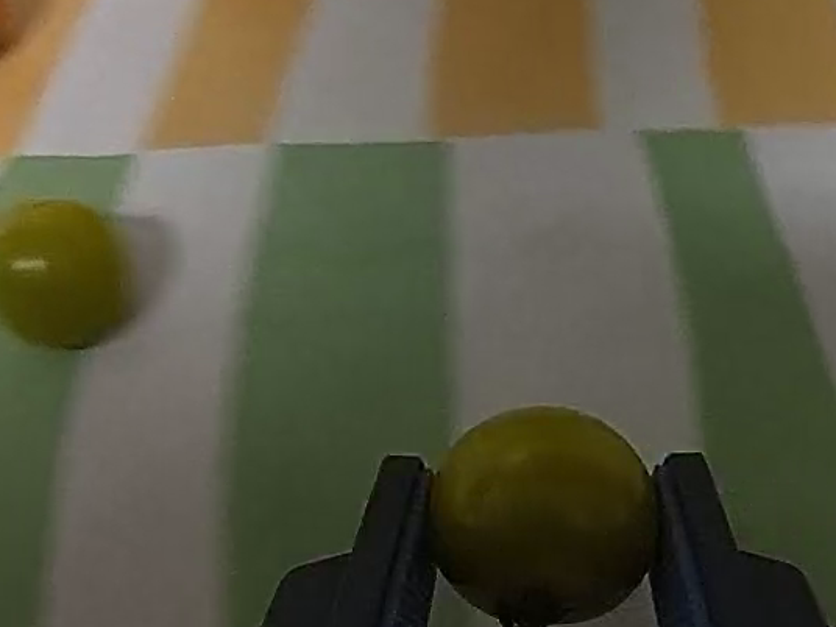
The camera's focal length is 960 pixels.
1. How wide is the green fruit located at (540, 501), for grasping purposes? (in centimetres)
2.5
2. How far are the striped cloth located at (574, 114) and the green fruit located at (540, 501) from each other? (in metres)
0.126
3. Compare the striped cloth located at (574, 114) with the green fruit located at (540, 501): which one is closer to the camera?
green fruit
